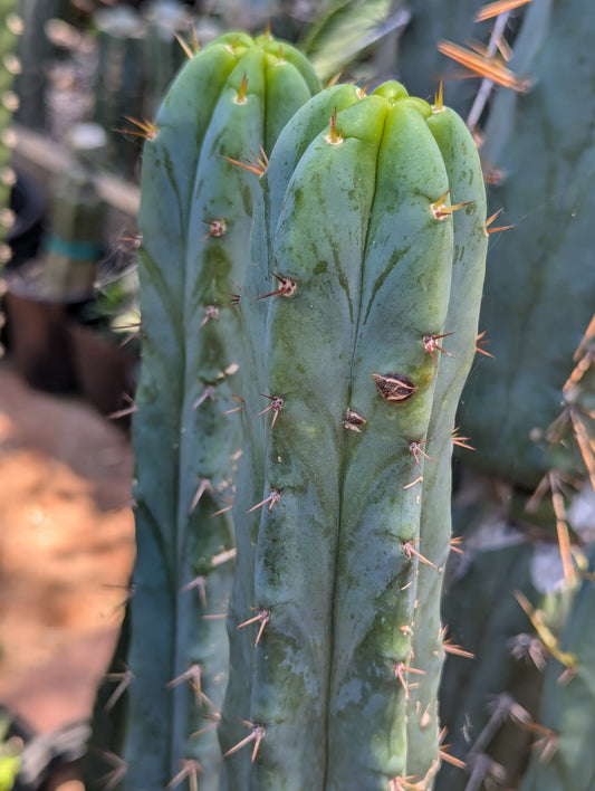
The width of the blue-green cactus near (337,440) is 7 centimeters.
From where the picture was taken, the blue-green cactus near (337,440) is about 46 centimeters away.
